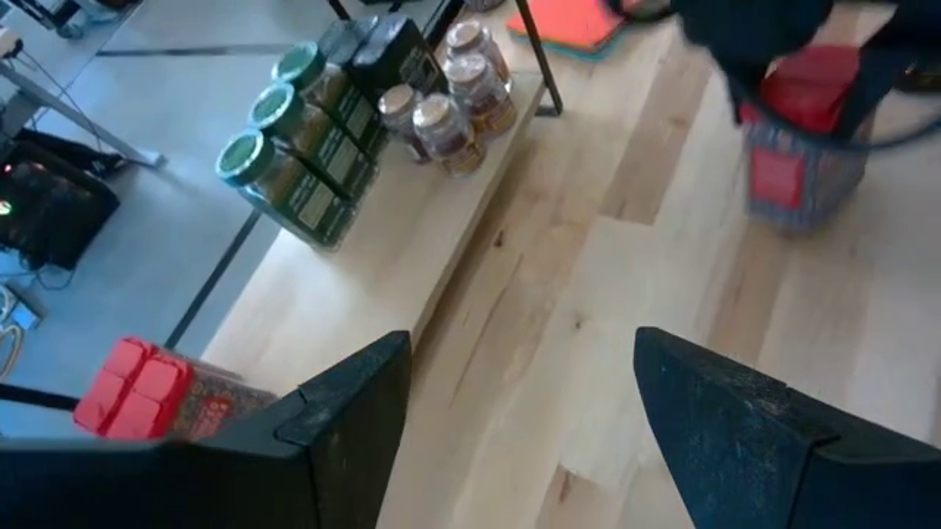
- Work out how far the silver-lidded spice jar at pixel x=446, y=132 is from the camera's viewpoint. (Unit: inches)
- 14 in
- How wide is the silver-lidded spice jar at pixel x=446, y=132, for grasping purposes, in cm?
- 4 cm
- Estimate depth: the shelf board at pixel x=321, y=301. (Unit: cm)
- 39 cm
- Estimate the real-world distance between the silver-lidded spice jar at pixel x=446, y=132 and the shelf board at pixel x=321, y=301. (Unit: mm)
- 170 mm
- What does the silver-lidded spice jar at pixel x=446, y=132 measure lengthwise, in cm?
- 6 cm
